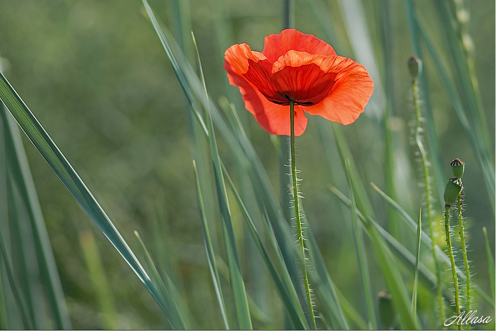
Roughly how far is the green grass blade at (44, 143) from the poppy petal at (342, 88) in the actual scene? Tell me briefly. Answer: From the green grass blade at (44, 143) to the poppy petal at (342, 88) it is 13.3 centimetres.
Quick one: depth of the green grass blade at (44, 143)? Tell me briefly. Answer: The estimated depth of the green grass blade at (44, 143) from the camera is 27.3 centimetres.
